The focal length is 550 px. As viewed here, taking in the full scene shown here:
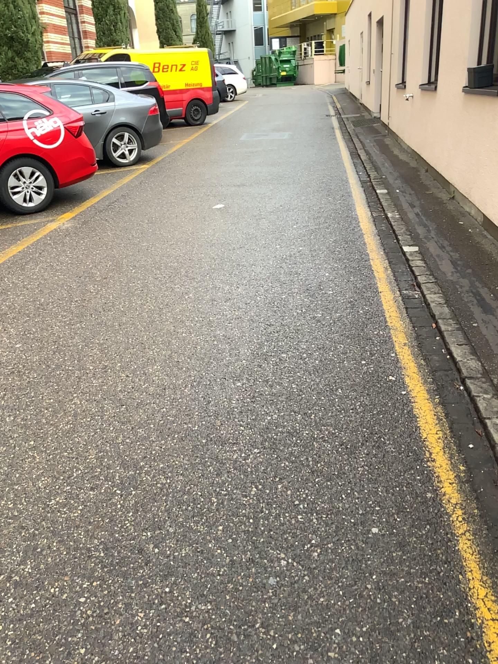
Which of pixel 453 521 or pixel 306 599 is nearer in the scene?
pixel 306 599

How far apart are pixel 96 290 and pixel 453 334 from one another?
2513mm

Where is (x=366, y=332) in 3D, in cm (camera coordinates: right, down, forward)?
(72, 4, 335)

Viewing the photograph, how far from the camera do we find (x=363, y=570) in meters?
1.78

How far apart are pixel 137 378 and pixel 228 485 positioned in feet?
3.20

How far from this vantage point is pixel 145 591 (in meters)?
1.74

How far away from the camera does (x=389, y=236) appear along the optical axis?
195 inches

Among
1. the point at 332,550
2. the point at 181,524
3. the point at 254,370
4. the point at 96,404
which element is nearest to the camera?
the point at 332,550

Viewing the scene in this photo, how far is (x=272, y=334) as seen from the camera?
336 centimetres

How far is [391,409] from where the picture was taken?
8.52ft

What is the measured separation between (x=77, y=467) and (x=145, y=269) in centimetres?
241

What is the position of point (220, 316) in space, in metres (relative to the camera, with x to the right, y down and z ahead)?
(-0.18, -0.05, 3.63)

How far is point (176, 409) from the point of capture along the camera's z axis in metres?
2.66

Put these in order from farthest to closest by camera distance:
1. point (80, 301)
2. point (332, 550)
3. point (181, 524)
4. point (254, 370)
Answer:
point (80, 301), point (254, 370), point (181, 524), point (332, 550)

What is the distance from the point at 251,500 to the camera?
6.87 ft

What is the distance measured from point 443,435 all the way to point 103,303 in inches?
96.9

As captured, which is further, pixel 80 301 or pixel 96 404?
pixel 80 301

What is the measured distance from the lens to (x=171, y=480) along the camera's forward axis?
221 centimetres

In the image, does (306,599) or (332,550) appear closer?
(306,599)

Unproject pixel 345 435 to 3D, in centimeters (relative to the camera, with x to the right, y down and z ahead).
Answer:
(43, 49, 244)

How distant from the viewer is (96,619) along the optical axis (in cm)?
166

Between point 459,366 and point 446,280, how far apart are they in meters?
1.16

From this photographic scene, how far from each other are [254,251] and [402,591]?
3446mm
